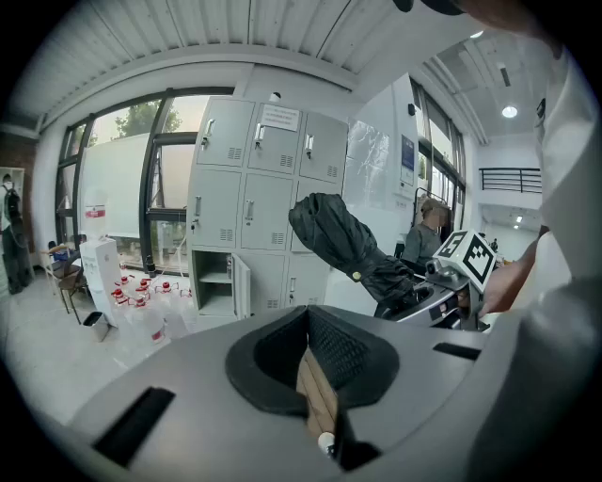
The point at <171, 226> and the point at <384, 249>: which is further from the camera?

point at <171, 226>

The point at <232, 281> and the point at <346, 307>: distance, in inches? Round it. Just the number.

33

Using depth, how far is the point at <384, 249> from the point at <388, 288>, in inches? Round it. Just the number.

39

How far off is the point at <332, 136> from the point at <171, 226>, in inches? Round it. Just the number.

75

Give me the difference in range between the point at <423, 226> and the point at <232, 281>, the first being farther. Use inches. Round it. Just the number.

8

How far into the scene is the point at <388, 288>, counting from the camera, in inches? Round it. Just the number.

7

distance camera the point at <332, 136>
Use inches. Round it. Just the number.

32

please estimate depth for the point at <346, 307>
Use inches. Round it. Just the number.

40

